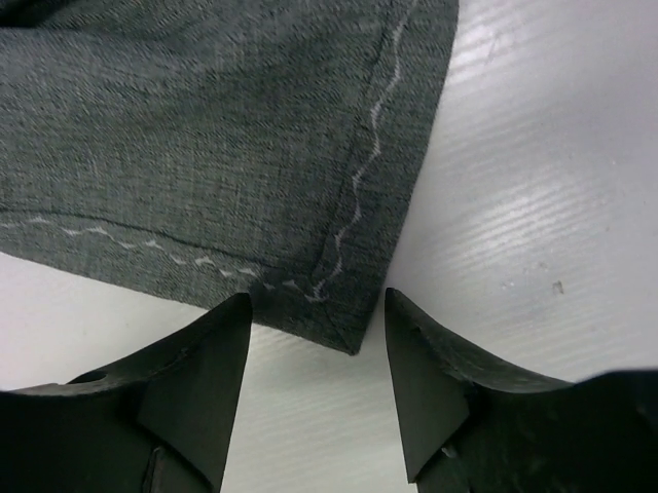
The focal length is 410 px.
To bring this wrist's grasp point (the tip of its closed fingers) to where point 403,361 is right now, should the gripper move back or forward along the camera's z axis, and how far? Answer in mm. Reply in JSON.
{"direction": "back", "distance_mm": 52}

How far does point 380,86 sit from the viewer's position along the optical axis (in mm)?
128

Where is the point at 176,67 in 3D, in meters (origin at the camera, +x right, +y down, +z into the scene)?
(-0.048, -0.056, 0.124)

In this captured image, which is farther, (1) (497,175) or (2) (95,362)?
(2) (95,362)

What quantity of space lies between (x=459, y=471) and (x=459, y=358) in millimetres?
25

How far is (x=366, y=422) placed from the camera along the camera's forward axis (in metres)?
0.168

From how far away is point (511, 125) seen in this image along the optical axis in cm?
12.8

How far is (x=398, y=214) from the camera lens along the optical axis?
14.0 cm

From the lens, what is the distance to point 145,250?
0.153 meters

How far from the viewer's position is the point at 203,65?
12.3 cm

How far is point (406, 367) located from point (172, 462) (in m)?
0.052

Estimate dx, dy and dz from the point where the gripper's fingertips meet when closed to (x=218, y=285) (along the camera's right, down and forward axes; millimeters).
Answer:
(-38, -6, 5)

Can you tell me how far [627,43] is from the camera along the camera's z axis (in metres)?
0.118

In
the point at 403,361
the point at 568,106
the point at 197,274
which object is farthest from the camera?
the point at 197,274

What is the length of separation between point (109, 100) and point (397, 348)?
117 millimetres

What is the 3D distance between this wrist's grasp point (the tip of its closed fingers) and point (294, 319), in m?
0.013

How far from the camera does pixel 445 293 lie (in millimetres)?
147

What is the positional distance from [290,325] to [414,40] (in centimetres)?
10.7

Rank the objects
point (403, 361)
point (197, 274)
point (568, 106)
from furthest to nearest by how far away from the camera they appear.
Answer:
point (197, 274), point (568, 106), point (403, 361)

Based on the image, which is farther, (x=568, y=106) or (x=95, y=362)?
(x=95, y=362)

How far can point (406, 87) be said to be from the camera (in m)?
0.127

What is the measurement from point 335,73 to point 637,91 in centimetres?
9.2

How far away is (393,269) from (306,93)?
0.219ft

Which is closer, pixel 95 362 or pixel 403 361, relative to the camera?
pixel 403 361

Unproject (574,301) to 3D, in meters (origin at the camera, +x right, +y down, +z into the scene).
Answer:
(0.086, 0.018, 0.143)

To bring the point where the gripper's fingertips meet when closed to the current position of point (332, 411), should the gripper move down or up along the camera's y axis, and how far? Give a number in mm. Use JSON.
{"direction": "down", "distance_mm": 48}

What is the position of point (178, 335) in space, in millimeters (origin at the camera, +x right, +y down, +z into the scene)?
(-39, 22, 102)
